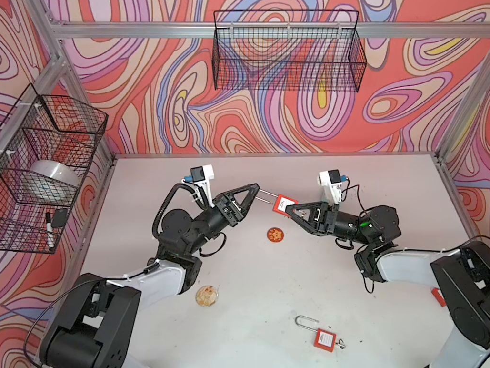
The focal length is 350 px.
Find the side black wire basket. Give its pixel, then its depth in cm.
(16, 197), 75.5 cm
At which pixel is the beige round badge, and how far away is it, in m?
(206, 296), 0.898 m
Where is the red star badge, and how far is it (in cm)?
(275, 235), 102.3 cm
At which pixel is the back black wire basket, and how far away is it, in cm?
(309, 50), 100.4 cm
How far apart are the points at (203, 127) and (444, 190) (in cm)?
83.1
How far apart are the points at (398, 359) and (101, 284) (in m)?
0.696
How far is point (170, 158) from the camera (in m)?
1.271
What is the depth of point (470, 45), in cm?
99.3
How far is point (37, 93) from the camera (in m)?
0.827
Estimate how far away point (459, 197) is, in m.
1.190
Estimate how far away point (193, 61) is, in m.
1.017
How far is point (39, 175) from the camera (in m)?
0.696
